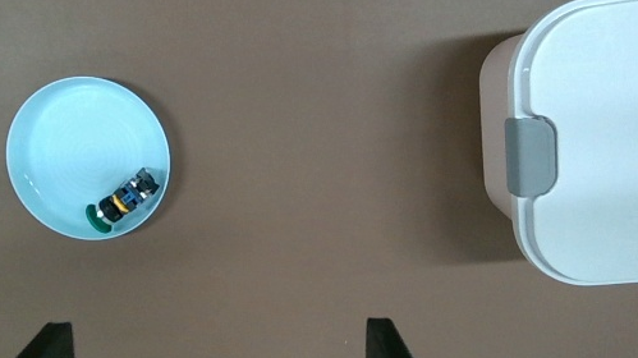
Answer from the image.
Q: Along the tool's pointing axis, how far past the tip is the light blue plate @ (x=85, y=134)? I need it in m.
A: 0.401 metres
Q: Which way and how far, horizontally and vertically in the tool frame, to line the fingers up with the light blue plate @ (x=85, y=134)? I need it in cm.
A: left by 18.2 centimetres, up by 3.7 centimetres
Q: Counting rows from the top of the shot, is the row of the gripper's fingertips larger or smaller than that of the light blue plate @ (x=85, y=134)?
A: larger
